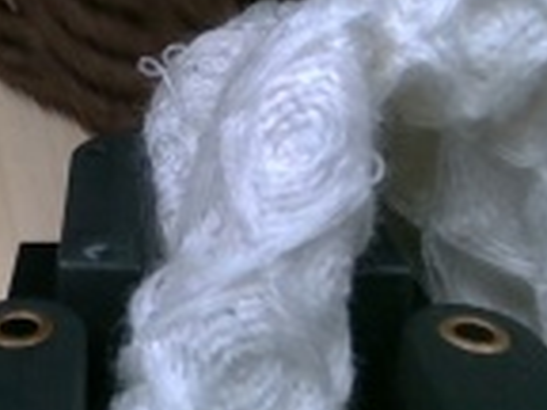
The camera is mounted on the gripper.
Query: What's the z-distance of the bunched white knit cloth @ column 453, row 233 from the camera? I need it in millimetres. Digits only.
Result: 97
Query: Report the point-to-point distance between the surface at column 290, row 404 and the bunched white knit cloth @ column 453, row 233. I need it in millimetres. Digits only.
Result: 36
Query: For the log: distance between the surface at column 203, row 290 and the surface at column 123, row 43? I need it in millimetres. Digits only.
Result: 87
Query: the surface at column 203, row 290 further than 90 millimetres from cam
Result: No.
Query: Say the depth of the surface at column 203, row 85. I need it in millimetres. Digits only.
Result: 86
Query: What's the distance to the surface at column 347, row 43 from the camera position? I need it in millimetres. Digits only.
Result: 72
